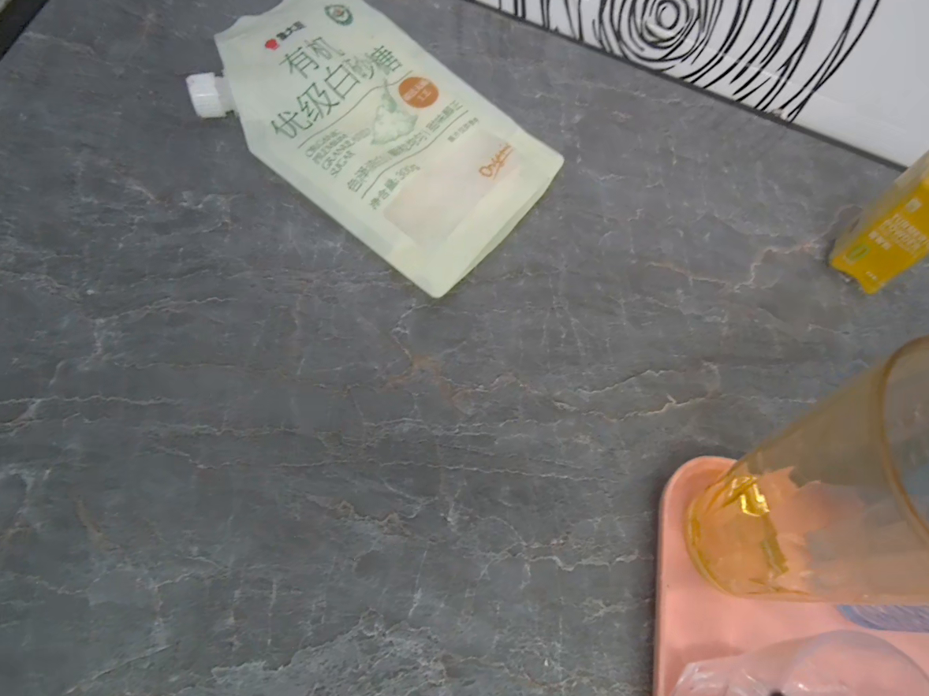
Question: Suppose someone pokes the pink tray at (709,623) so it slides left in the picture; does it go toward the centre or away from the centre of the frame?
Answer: toward the centre

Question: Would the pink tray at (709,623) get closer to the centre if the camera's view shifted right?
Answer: yes

